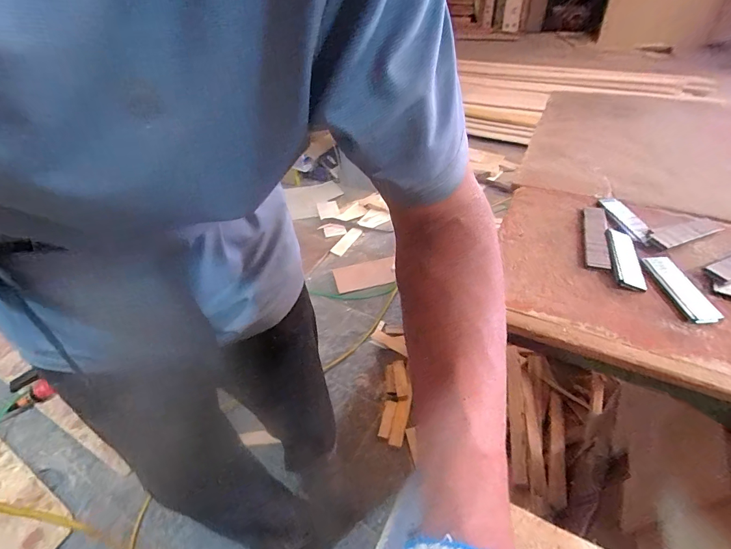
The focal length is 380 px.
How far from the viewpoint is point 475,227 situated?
0.288m

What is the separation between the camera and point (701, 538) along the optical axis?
1.137 feet

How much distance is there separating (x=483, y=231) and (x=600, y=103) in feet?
2.914

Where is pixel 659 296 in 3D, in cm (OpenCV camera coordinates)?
(29.5, 2.2, 38.4)

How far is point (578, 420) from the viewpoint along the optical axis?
1.009 meters

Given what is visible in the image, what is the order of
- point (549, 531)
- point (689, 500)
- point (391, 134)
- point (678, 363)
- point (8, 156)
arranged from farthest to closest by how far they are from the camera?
point (689, 500) > point (678, 363) > point (549, 531) > point (391, 134) > point (8, 156)

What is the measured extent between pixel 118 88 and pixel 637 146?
2.767 ft

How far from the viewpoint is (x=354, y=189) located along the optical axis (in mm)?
2037

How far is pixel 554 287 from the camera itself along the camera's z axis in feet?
1.329

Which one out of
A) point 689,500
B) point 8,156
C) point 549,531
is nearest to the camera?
point 8,156

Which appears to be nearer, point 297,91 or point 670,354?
point 297,91

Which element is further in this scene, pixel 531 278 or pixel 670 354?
pixel 531 278

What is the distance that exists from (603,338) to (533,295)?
78mm

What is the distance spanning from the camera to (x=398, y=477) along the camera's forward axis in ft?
3.345

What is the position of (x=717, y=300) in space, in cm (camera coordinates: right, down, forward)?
(34.0, 2.5, 37.0)

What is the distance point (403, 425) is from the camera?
3.672 feet

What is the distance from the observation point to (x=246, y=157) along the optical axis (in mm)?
238

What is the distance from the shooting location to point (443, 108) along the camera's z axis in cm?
24.2

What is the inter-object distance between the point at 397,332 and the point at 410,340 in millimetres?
1089

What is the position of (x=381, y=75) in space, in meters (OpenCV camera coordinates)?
(0.009, -0.111, 0.213)

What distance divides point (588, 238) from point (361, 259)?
130.6cm

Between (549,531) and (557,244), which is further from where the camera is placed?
(557,244)

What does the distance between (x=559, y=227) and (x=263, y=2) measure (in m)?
0.430
